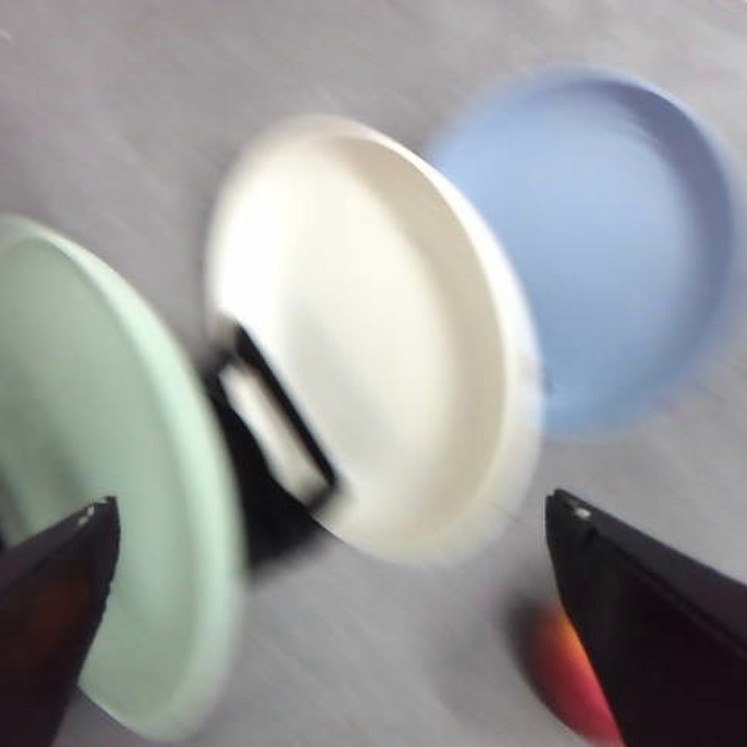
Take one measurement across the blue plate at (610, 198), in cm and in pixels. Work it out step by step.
True size: about 18.5 cm
Edge pixels: (544, 77), (678, 386)
Size in the image = sqrt((678 - 544)^2 + (386 - 77)^2) = 337 px
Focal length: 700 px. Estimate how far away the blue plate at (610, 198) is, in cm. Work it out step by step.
Distance = focal length * true size / size in the image = 700 * 18.5 / 337 = 38.4 cm
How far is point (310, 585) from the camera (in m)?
0.390
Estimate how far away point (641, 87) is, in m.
0.369
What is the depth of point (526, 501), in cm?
44.6
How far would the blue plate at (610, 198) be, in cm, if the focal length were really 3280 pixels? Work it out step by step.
Distance = focal length * true size / size in the image = 3280 * 18.5 / 337 = 180.1 cm
